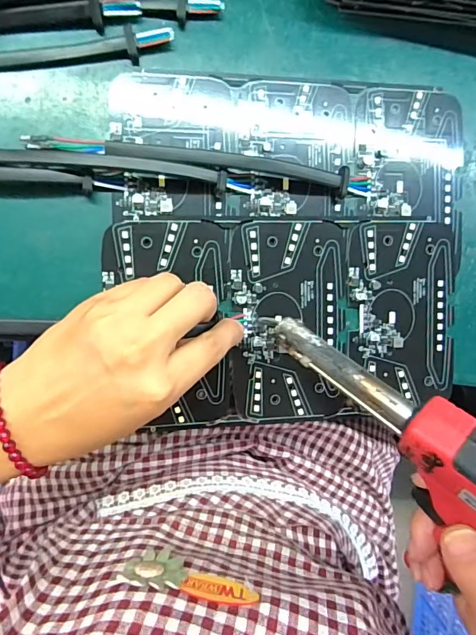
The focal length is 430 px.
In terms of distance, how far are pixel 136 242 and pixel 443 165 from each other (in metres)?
0.216

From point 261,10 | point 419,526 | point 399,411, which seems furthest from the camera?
point 261,10

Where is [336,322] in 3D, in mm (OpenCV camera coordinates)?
(67, 4, 291)

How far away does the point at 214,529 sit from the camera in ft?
0.966

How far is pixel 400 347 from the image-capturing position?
0.967 ft

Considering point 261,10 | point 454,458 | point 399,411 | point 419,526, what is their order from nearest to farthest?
1. point 454,458
2. point 399,411
3. point 419,526
4. point 261,10

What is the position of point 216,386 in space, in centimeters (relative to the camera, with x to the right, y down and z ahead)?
(-1.4, 4.5, 28.4)

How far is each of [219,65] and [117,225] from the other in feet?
0.399

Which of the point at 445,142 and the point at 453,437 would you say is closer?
the point at 453,437

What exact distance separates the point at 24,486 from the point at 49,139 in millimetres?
290

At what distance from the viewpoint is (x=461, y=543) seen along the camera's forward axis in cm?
20.3

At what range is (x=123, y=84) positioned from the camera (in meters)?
0.266

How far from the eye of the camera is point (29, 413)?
0.684 ft

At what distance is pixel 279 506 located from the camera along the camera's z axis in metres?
0.349

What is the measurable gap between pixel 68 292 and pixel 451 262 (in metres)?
0.256

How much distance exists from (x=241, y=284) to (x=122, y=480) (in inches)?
8.27

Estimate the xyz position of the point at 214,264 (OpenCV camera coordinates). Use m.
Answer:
(-0.015, -0.034, 0.276)

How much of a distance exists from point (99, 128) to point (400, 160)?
0.198 metres

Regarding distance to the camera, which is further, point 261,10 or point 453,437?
point 261,10

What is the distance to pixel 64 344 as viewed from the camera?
209mm

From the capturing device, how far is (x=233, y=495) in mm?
343

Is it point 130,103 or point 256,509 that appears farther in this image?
point 256,509

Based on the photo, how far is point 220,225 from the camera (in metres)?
0.275
